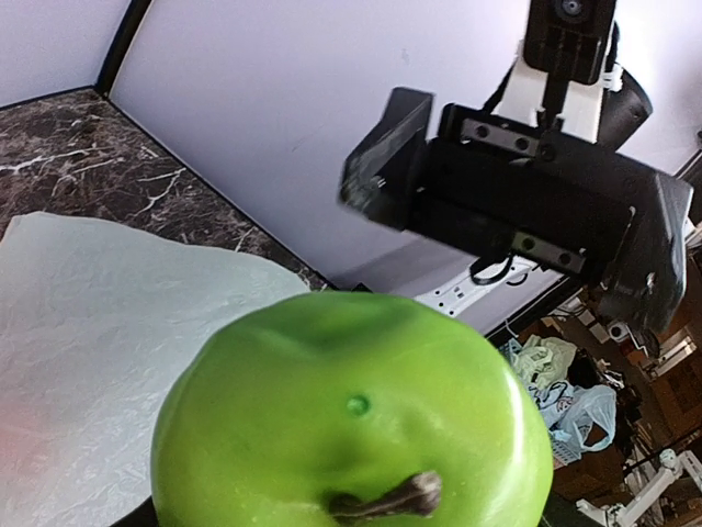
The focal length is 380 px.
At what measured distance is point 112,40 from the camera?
0.588 metres

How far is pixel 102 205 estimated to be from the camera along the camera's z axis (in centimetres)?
46.4

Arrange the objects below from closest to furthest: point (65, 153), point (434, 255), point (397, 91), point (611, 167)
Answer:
point (611, 167), point (397, 91), point (65, 153), point (434, 255)

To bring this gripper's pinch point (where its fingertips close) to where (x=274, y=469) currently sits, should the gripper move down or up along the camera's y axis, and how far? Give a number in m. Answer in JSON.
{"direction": "up", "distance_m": 0.021}

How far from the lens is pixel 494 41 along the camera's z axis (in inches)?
19.40

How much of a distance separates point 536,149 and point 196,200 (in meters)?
0.576

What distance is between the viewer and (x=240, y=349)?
0.065 meters

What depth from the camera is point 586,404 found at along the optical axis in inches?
23.99

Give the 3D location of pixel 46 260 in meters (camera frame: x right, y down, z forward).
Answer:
(-0.238, -0.003, 0.240)

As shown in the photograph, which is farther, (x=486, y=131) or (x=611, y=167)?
(x=486, y=131)

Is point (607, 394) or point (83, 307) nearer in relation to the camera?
point (83, 307)

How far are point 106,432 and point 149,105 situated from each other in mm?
689

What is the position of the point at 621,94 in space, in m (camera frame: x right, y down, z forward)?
(0.164, -0.099, 0.162)

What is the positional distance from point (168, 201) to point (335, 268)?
351 mm

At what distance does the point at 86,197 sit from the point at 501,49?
2.202ft

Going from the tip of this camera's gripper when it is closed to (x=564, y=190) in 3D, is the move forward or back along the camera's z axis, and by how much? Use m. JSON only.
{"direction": "forward", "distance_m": 0.052}

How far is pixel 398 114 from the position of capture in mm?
138

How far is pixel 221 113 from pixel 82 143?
0.266m

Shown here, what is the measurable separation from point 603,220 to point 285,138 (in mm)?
598

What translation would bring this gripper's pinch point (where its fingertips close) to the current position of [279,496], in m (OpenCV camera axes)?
(-0.013, -0.017, -0.040)

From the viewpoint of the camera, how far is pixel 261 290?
327 mm

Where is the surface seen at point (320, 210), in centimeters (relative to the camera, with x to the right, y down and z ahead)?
(-3.9, -10.3, 70.6)

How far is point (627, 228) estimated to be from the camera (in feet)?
0.428

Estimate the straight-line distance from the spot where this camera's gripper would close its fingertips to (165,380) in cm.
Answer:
20.5

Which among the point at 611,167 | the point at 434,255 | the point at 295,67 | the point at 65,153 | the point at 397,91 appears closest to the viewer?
the point at 611,167

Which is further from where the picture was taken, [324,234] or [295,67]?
[324,234]

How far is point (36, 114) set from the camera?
1.504 ft
